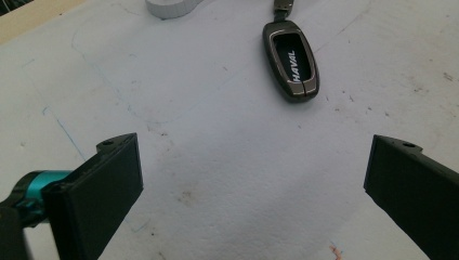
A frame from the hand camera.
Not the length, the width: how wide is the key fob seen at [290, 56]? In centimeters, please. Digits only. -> 3.8
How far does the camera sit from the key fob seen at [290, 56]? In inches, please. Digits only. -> 8.1
